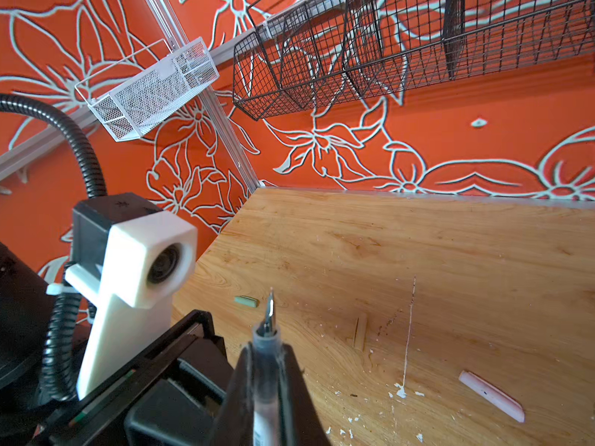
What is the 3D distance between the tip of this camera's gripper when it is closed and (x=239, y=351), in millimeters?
423

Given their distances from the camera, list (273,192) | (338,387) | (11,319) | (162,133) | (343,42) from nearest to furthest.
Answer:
1. (11,319)
2. (338,387)
3. (343,42)
4. (162,133)
5. (273,192)

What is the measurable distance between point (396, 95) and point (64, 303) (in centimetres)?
55.4

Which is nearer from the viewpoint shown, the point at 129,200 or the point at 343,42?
the point at 129,200

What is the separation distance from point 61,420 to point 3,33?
649mm

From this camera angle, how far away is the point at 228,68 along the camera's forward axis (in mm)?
619

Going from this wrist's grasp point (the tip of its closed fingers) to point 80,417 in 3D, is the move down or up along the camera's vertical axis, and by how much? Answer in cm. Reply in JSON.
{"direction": "down", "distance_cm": 3.1}

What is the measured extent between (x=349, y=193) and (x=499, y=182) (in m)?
0.290

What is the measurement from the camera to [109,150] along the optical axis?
53.3 cm

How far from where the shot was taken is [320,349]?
422mm

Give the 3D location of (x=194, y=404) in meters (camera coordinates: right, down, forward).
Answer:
(-0.048, 0.078, 0.112)

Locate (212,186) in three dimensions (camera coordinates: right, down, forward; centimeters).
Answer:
(-27.7, -11.3, 77.7)

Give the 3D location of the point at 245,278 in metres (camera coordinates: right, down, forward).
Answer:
(-0.127, 0.123, 0.590)

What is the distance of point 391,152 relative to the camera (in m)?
0.580

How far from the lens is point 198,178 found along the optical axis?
0.730 meters

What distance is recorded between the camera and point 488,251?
44.9 centimetres

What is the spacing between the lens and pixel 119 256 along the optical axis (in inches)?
3.30

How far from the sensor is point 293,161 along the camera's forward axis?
0.740 meters

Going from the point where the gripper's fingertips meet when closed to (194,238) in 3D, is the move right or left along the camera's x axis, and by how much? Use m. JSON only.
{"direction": "left", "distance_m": 0.034}

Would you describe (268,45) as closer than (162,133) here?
Yes

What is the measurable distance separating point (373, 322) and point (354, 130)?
0.382 meters

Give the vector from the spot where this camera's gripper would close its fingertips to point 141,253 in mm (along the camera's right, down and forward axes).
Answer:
(-43, -38, -12)

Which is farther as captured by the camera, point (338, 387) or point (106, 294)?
point (338, 387)

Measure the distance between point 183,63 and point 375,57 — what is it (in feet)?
1.309

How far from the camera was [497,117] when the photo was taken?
450 millimetres

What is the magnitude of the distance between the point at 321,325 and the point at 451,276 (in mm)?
224

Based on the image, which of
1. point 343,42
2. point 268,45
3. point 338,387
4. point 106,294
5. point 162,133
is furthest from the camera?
point 162,133
